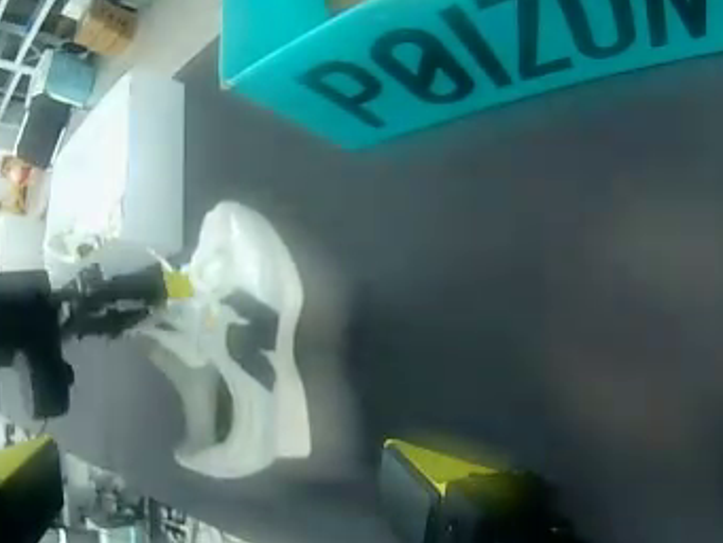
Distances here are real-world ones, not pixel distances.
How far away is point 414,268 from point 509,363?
0.114 metres

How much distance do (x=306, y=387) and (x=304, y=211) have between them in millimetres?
179

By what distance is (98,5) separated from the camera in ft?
7.941

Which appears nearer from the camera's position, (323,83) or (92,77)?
(323,83)

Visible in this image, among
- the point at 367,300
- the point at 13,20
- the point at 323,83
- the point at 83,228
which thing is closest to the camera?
the point at 323,83

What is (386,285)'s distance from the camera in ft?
1.289

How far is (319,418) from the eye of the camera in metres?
0.413

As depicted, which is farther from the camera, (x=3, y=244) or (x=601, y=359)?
(x=3, y=244)

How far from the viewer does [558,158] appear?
315 millimetres

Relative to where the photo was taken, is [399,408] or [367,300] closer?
[399,408]

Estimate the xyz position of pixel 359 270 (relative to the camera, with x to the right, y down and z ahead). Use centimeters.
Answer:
(-0.2, -0.1, 41.1)

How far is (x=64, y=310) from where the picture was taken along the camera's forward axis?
0.276 meters

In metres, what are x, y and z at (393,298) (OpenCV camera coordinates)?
(0.028, 0.022, 0.387)

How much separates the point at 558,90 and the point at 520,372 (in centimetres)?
21.5

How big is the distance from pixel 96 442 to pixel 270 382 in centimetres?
54.3

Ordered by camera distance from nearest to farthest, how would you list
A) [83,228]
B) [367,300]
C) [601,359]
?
[601,359] → [367,300] → [83,228]

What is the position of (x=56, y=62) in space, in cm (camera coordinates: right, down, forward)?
(-236.3, -179.3, 275.5)

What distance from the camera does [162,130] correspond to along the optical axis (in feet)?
1.931

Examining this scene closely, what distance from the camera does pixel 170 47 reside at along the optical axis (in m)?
2.257

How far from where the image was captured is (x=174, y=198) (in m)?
0.582

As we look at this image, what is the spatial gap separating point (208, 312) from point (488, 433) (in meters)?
0.265

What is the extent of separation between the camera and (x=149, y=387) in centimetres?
59.8

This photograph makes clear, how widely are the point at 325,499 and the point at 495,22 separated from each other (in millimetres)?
416
